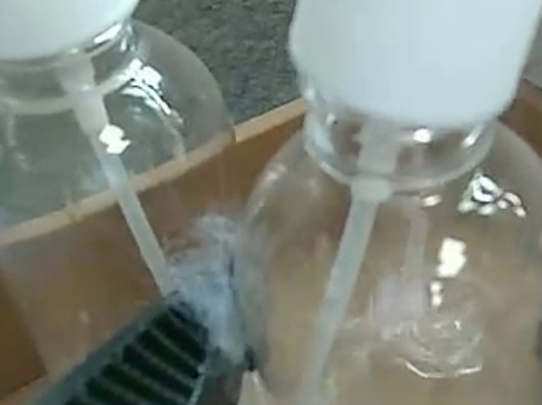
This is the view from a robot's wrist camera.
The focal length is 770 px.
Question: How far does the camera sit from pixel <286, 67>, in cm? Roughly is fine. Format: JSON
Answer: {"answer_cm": 28}

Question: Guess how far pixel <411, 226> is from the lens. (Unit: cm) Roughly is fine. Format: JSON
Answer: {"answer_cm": 9}

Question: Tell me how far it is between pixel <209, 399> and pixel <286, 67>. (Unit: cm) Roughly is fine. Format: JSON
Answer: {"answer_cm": 20}

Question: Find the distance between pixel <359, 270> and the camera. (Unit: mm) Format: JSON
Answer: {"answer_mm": 92}

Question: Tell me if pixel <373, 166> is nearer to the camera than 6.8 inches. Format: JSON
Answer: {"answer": true}

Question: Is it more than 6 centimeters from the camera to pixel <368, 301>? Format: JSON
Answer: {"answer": true}

